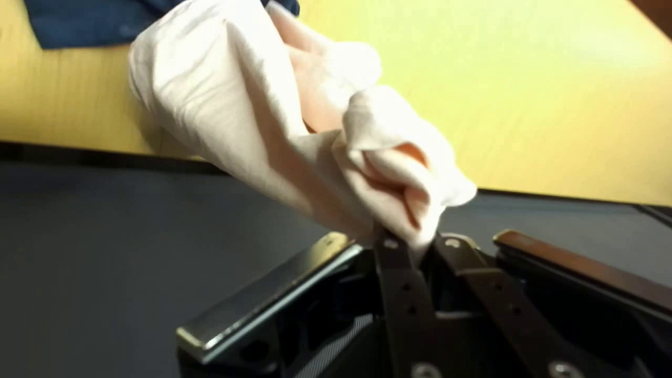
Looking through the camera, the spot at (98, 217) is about 0.445 meters away.
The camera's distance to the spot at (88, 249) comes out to 0.420 meters.
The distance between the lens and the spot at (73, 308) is 0.372 meters.
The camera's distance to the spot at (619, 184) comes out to 1.134 meters.
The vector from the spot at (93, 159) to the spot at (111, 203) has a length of 0.054 meters.
